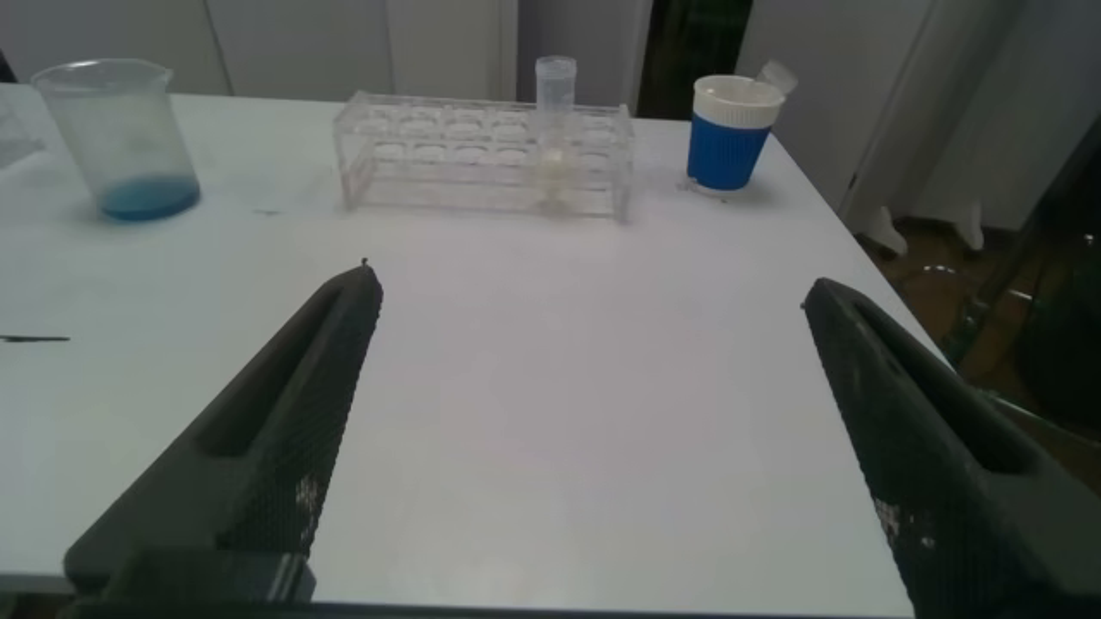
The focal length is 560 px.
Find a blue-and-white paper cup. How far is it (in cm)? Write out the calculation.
Pixel: (735, 105)
Opposite edges: (730, 189), (740, 78)
Size in the image = sqrt((740 - 730)^2 + (189 - 78)^2) = 111 px
True size ≈ 10.0 cm
Distance from the camera = focal length * true size / size in the image = 560 * 10.0 / 111 = 50.5 cm
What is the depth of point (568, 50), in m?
1.204
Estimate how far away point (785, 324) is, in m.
0.384
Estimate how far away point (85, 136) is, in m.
0.394
